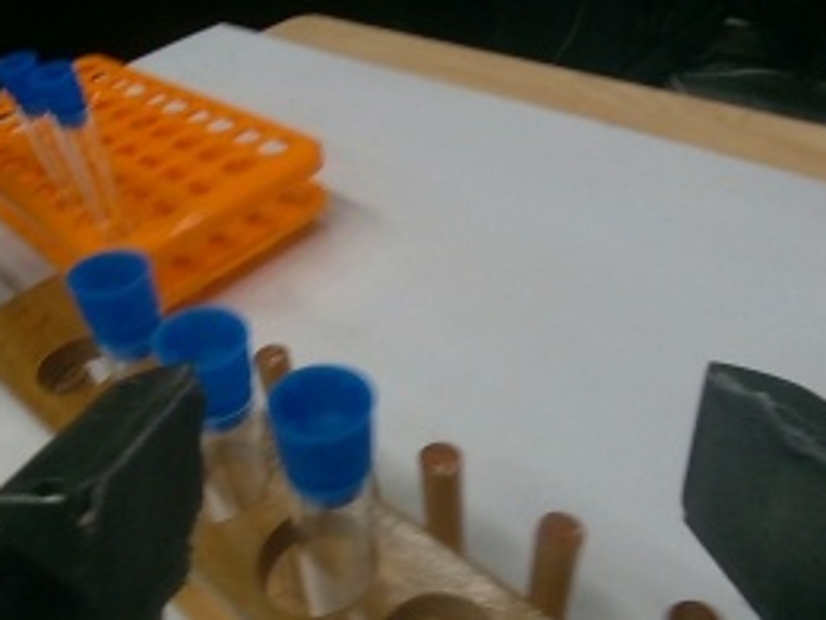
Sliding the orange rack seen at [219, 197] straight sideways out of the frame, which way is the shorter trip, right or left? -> left
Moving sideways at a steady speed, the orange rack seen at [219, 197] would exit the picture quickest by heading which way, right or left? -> left
